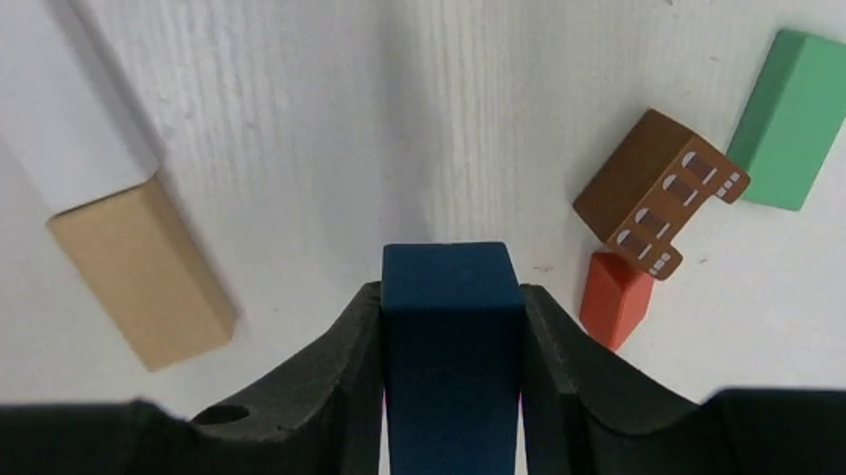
The overall length of the green block at [800, 118] works out to 5.7 centimeters.
Side to side, the width of the green block at [800, 118] is about 3.1 centimeters.
Comparing how far the red block at [620, 297] and the plank are from the camera, the nearer is the plank.
Of the blue block at [452, 391] and the green block at [800, 118], the one nearer the lens is the blue block.
From the look of it, the brown block at [660, 191] is 18.6 centimeters from the camera.
